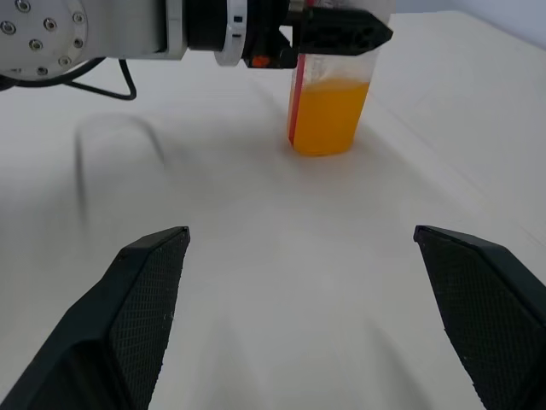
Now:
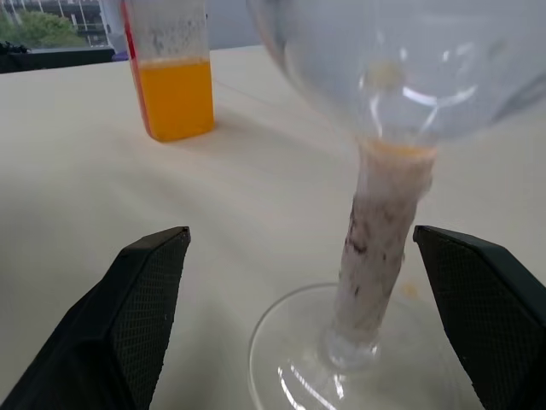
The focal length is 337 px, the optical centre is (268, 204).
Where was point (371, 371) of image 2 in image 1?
out of view
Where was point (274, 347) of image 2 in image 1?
out of view
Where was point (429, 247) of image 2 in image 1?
on the gripper
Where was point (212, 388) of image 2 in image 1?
out of view
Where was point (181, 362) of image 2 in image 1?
out of view
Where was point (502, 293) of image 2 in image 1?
on the gripper
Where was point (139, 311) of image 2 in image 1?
on the gripper
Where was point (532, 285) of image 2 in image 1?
on the gripper
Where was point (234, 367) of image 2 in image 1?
out of view
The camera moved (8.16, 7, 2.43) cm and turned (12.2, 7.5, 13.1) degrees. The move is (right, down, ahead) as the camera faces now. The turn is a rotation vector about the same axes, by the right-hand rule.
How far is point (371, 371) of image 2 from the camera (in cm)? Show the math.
In image 1: out of view, so can't triangulate
Estimated depth: about 10.5 cm
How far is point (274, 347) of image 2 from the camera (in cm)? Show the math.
In image 1: out of view, so can't triangulate
Estimated depth: about 11.7 cm
